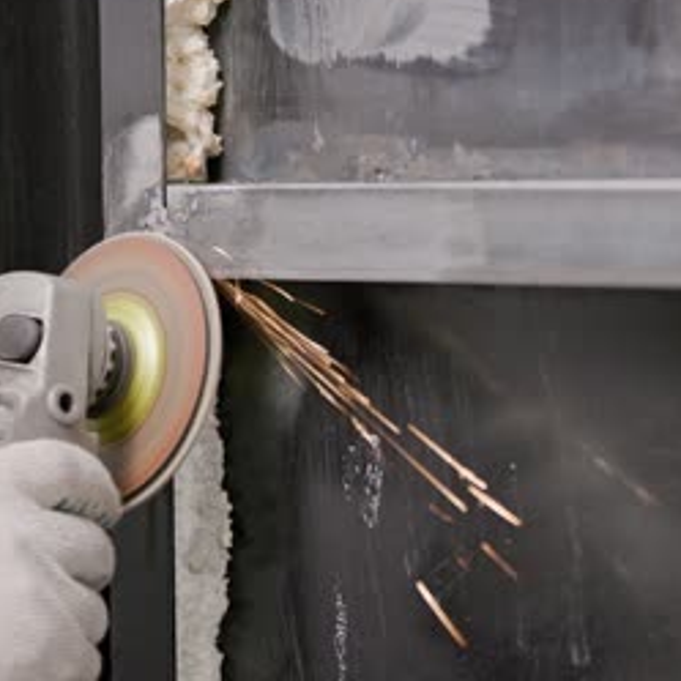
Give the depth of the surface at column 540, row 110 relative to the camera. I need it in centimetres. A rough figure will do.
91

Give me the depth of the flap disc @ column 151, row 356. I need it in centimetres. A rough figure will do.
95

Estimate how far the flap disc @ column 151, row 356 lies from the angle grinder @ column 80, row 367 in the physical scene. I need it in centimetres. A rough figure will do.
5

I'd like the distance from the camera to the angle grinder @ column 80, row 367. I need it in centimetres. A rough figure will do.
91

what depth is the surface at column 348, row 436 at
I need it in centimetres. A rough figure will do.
97

